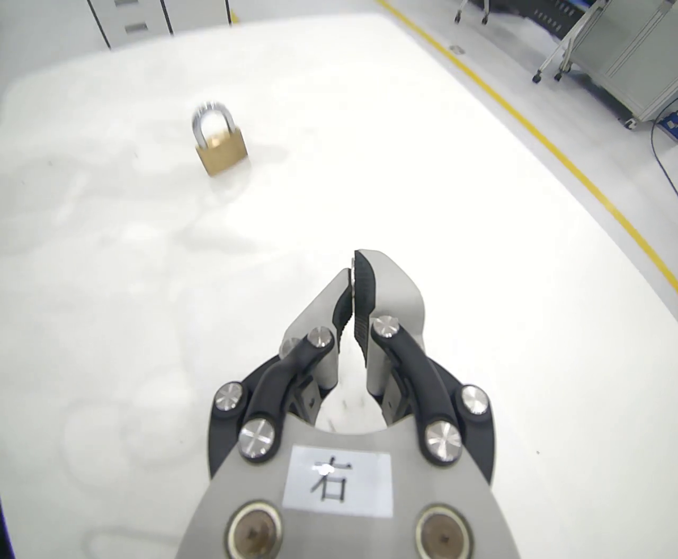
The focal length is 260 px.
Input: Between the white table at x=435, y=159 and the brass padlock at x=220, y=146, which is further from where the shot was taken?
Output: The white table, it's more distant.
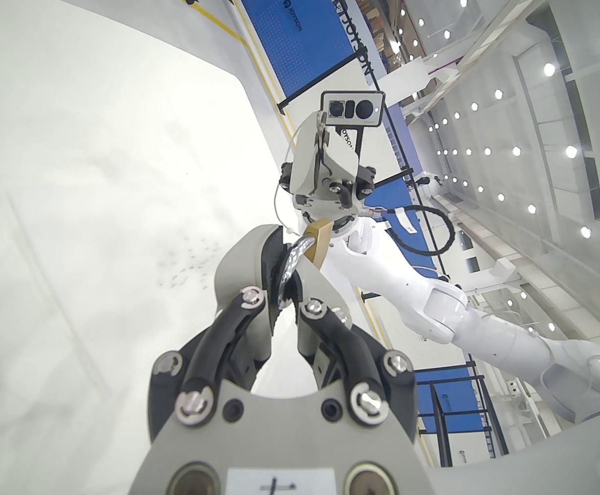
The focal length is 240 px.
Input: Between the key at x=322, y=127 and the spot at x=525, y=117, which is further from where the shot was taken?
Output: The spot at x=525, y=117, it's more distant.
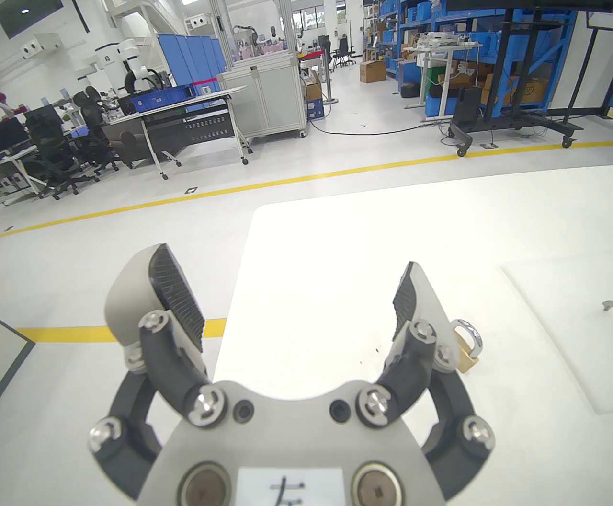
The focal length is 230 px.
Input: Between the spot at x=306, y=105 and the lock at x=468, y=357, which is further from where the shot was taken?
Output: The spot at x=306, y=105, it's more distant.
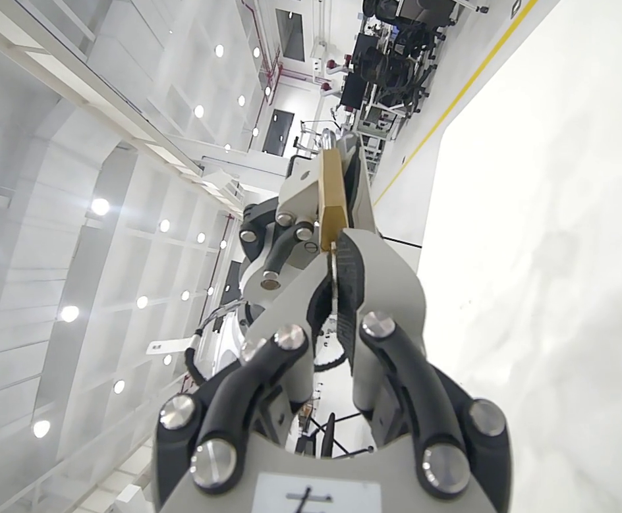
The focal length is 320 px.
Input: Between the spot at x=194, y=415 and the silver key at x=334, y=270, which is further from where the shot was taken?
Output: The silver key at x=334, y=270, it's more distant.
